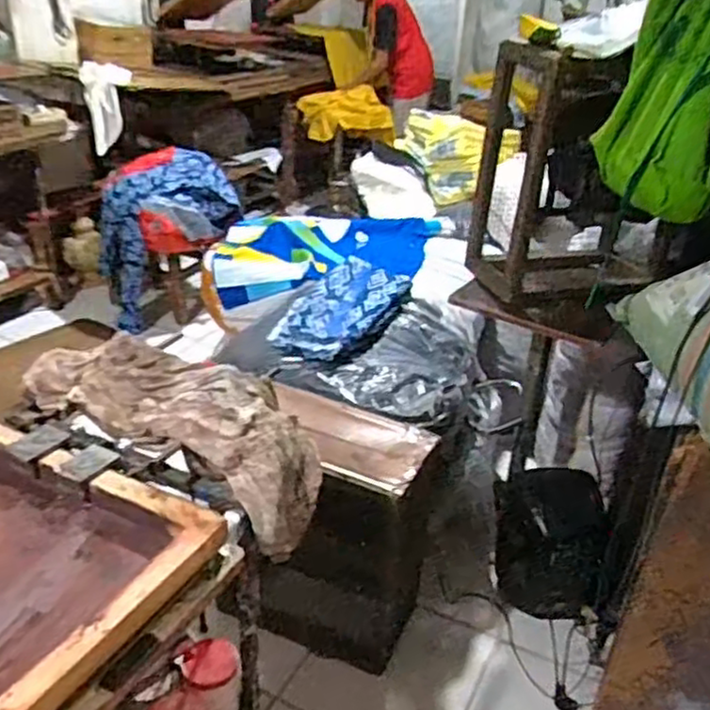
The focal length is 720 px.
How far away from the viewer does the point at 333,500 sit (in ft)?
6.067

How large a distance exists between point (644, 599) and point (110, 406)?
1108mm

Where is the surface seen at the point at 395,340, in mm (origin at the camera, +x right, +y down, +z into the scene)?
(116, -37, 1934)

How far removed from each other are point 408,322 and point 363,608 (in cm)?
77.1

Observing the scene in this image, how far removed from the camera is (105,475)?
1087 mm

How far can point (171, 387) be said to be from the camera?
1.315 meters

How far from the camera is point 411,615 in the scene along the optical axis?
1.861m

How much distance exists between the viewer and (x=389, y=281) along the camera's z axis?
2.121 m

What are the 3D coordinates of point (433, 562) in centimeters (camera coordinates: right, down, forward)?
(21.4, 55.3, 188.6)

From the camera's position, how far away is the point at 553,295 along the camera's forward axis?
1.775 m

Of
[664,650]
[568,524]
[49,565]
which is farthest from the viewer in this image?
[568,524]

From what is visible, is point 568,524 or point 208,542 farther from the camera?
point 568,524

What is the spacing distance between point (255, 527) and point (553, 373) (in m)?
1.416

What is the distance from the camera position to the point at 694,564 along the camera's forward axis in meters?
1.315

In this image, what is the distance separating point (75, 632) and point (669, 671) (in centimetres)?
117.6

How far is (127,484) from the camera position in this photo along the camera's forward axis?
1078 mm

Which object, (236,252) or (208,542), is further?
(236,252)

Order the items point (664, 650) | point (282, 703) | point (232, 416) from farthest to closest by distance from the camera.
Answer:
1. point (282, 703)
2. point (664, 650)
3. point (232, 416)

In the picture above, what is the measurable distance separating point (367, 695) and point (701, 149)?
4.755ft

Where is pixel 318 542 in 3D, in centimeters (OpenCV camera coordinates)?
(-8.6, 47.8, 182.9)

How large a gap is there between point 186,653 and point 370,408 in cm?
64.1

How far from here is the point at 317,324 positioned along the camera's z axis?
190.1 centimetres

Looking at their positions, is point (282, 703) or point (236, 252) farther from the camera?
point (236, 252)
